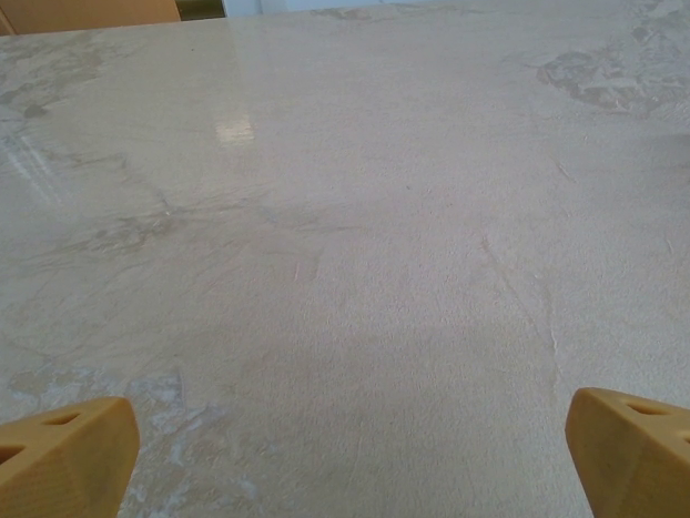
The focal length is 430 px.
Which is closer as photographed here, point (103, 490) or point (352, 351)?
point (103, 490)

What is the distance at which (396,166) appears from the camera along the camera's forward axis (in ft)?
0.820

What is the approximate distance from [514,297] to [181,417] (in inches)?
5.78

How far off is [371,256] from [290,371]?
6.7cm

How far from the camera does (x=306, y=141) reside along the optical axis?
0.269m

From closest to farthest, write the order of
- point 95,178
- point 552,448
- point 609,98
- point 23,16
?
1. point 552,448
2. point 95,178
3. point 609,98
4. point 23,16

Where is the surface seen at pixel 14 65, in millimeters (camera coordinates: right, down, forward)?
(-271, -159, 349)

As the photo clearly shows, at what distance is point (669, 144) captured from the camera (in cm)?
25.2

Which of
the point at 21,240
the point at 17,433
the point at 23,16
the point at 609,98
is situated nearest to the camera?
the point at 17,433

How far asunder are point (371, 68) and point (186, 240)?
19.5cm

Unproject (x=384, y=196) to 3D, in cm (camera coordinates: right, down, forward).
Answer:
(2.1, -3.4, 23.5)

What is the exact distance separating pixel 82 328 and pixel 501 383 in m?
0.180

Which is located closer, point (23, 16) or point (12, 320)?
point (12, 320)

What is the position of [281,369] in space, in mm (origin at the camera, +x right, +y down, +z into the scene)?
(-26, 45, 176)

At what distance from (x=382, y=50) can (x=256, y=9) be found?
178 mm

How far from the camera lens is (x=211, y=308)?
0.640 ft

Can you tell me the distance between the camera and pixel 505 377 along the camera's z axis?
16.9 centimetres

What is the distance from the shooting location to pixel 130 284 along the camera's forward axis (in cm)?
20.5

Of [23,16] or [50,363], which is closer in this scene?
[50,363]

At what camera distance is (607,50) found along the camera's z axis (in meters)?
0.324

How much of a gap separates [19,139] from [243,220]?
183mm

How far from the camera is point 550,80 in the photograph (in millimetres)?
301

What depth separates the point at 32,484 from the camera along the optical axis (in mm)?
66
